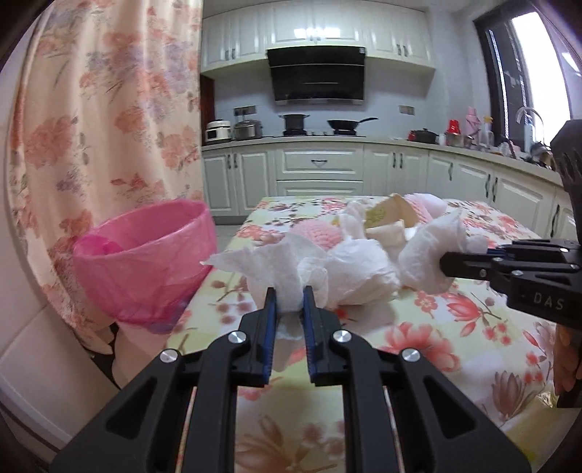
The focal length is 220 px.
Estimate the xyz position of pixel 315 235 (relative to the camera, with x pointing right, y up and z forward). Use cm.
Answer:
(3.0, 0.4, 26.3)

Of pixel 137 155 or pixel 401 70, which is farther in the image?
pixel 401 70

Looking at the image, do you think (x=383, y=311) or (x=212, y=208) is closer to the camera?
(x=383, y=311)

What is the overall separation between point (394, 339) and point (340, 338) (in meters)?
0.14

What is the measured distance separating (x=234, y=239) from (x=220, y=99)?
2426 millimetres

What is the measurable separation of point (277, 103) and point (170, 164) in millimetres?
1920

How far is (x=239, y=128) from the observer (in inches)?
75.13

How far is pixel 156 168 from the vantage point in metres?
0.47

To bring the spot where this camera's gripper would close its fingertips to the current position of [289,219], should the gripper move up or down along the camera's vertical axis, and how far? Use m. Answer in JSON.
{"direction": "up", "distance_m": 0.077}

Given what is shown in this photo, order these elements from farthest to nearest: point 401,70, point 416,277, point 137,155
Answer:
point 401,70, point 137,155, point 416,277

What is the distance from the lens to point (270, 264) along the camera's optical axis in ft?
0.41

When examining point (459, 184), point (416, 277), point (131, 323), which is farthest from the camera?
point (459, 184)

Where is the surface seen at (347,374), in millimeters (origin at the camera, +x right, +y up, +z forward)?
(20, -46, 64)

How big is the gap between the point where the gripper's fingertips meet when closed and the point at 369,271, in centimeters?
10.2

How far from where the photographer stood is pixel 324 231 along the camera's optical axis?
0.27 metres

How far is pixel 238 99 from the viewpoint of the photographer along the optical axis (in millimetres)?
2078

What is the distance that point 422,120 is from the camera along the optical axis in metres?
1.86

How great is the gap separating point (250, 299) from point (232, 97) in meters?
2.53

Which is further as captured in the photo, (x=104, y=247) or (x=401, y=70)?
(x=401, y=70)

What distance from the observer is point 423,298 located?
22.3 centimetres

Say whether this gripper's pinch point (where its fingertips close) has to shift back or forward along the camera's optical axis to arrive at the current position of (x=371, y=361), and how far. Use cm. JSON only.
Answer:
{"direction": "back", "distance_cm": 6.6}

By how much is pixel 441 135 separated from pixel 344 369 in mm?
2026

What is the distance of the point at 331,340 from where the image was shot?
3.07 inches

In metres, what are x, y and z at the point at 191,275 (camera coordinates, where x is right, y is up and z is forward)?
(-0.129, -0.047, 0.270)

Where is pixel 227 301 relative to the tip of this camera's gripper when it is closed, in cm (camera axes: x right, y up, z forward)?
(-7.3, -3.6, 11.7)

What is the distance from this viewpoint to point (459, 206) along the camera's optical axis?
1.756ft

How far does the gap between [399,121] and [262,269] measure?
2481mm
